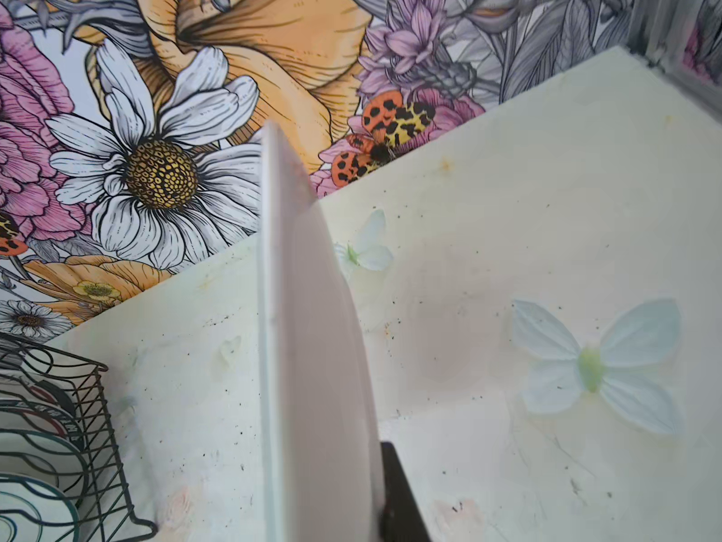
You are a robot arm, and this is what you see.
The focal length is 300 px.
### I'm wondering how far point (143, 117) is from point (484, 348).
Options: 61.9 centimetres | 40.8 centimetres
40.8 centimetres

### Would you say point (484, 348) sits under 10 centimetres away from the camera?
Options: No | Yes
No

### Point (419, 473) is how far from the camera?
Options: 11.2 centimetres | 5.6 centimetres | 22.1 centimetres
22.1 centimetres

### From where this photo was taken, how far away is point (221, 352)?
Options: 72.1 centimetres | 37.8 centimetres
37.8 centimetres

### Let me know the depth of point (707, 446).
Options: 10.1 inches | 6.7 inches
6.7 inches

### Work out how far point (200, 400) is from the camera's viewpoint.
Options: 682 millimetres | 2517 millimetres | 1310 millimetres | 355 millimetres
355 millimetres

